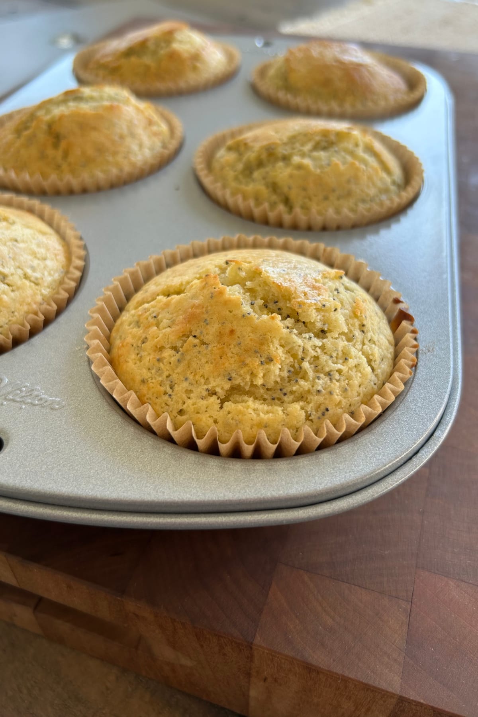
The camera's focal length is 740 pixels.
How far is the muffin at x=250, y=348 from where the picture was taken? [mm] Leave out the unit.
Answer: 153
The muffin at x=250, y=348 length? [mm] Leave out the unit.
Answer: 67
